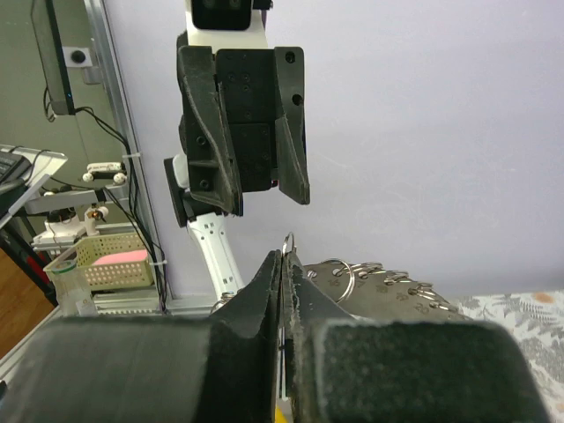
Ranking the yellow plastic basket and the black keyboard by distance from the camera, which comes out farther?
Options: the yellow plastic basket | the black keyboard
the yellow plastic basket

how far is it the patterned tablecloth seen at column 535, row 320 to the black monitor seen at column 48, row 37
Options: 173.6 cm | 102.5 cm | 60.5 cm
102.5 cm

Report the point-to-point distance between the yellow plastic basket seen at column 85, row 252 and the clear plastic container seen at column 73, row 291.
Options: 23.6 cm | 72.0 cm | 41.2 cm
41.2 cm

